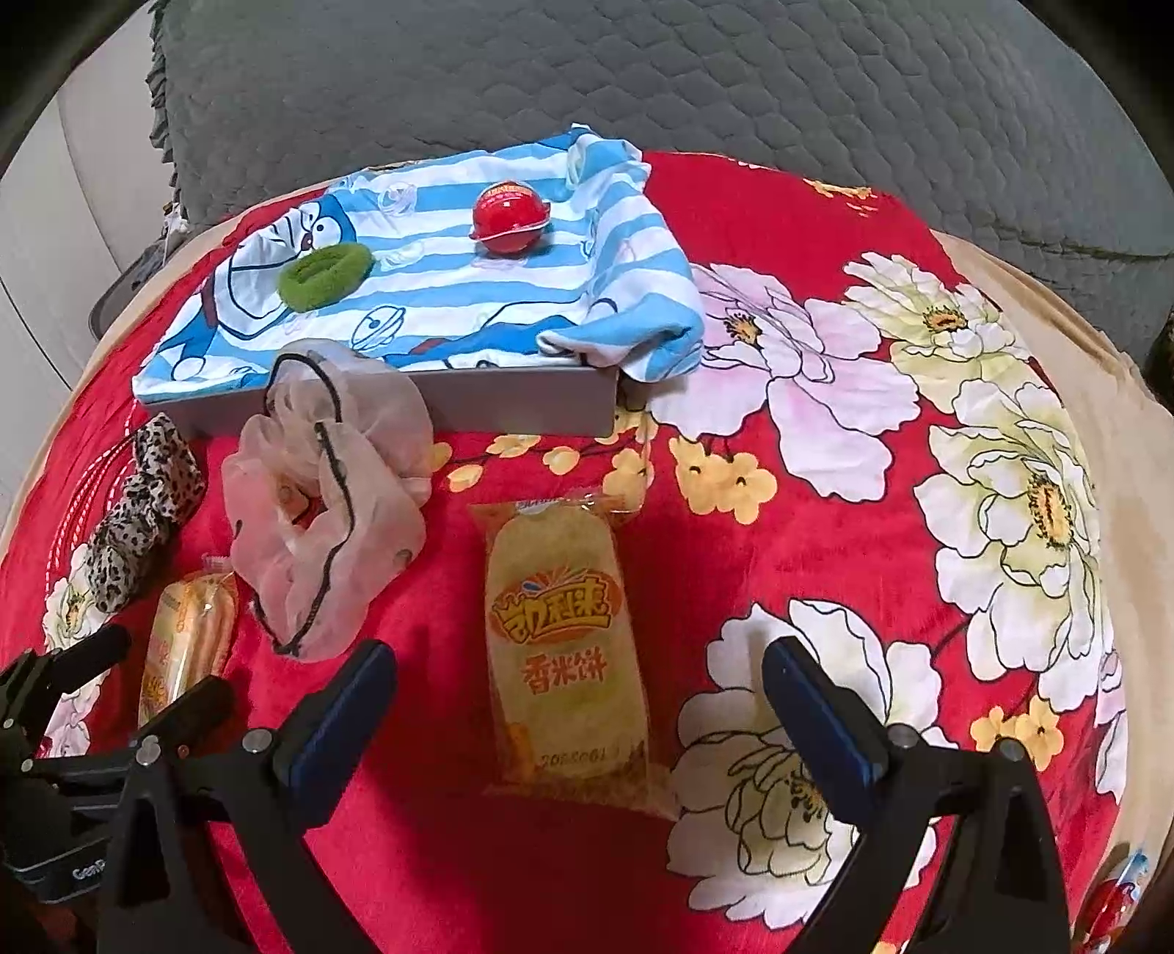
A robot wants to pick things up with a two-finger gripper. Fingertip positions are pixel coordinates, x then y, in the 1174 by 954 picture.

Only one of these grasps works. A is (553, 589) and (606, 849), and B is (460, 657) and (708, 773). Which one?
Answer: B

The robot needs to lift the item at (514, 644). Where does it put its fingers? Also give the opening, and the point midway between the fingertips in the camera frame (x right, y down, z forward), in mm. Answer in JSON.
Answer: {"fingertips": [[462, 666], [673, 641]], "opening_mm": 64, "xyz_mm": [-6, 42, 127]}

